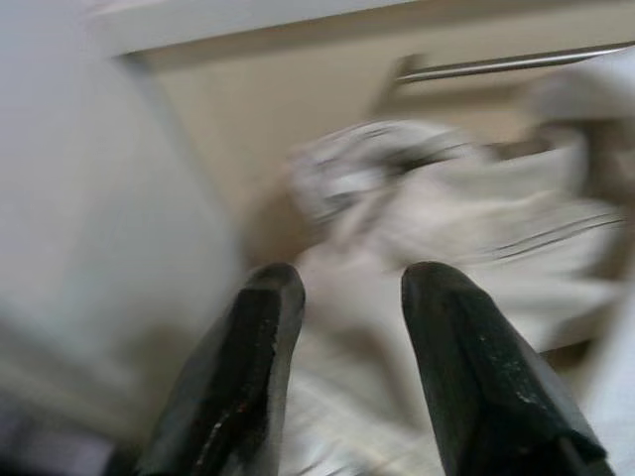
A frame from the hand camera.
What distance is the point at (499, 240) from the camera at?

About 16.1 cm

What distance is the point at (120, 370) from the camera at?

About 31.3 cm

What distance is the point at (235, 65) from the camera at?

About 32.9 cm

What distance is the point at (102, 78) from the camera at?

About 28.9 cm

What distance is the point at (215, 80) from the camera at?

About 34.5 cm

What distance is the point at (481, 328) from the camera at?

About 6.6 cm

